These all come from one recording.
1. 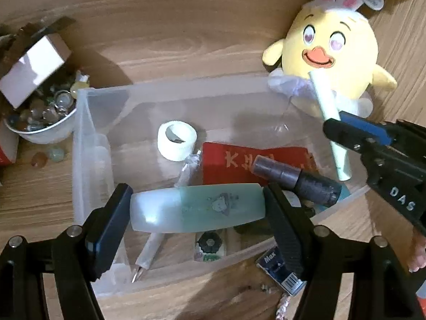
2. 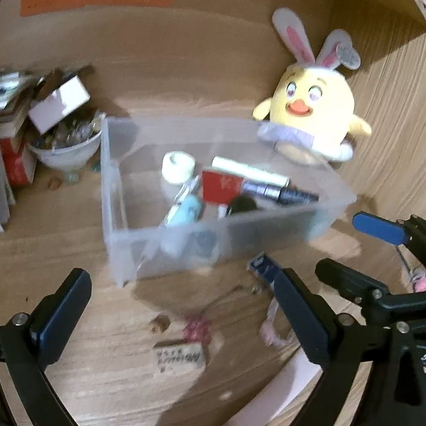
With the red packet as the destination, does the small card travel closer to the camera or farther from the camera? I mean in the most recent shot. Farther.
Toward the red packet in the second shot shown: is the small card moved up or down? Up.
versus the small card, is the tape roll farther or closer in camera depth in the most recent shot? Farther.
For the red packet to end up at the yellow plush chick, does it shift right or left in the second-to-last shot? Right.
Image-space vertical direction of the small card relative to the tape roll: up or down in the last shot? Down.
